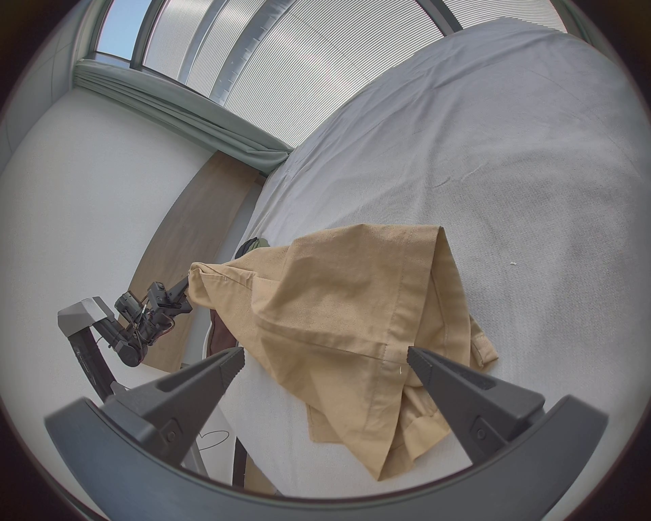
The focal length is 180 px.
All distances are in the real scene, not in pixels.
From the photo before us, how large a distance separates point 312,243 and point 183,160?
1.486m

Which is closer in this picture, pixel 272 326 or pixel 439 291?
pixel 439 291

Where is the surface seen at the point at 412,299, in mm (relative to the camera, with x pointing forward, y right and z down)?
(110, 59, 26)

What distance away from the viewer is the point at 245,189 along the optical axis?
1.199 meters

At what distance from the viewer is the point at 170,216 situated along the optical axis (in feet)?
2.685

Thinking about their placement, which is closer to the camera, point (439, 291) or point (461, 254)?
point (439, 291)

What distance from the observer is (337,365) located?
12.3cm

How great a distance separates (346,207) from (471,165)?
0.207 metres

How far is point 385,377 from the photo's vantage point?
10.4 cm

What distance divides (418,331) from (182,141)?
174.9 centimetres

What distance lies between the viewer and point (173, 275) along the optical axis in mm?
768

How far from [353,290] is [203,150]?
162.3 cm

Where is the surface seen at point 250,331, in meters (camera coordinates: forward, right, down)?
(0.207, -0.096, 0.092)

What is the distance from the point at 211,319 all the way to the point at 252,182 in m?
1.086

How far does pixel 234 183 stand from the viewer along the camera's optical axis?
45.17 inches

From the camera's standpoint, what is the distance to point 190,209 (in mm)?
904

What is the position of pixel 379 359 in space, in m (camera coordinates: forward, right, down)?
(0.106, 0.037, 0.066)

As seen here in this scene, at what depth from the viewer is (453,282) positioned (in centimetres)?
10.5

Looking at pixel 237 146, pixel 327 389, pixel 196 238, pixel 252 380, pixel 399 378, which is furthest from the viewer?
pixel 237 146

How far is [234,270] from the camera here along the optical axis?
0.810ft

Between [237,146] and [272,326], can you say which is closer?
[272,326]

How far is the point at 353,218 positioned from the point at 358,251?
163 mm

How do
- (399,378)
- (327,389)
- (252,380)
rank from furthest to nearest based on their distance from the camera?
1. (252,380)
2. (327,389)
3. (399,378)
